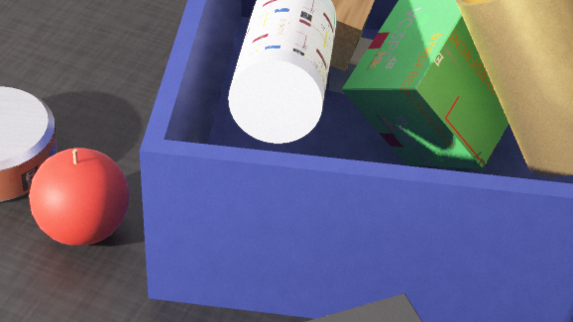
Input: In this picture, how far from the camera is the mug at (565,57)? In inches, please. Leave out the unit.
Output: 31.1
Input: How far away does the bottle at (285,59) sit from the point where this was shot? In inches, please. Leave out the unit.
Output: 30.7
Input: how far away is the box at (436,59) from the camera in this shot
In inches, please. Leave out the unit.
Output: 33.5
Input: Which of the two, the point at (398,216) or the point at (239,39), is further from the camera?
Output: point at (239,39)
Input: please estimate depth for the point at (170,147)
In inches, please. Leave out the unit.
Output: 30.1
